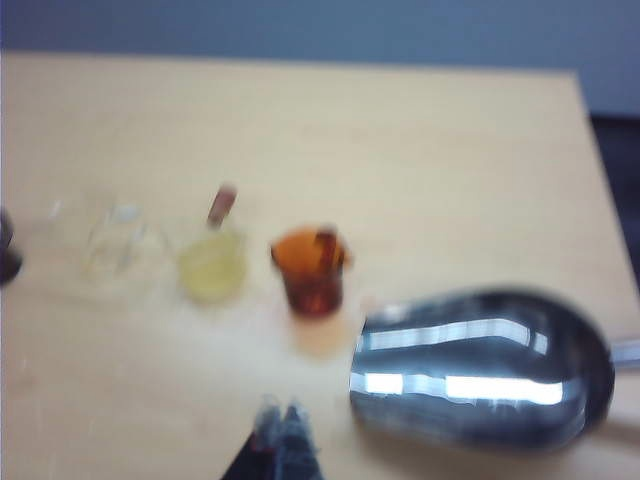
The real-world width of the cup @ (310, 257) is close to 5.5 centimeters.
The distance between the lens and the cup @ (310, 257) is 38.6 centimeters.
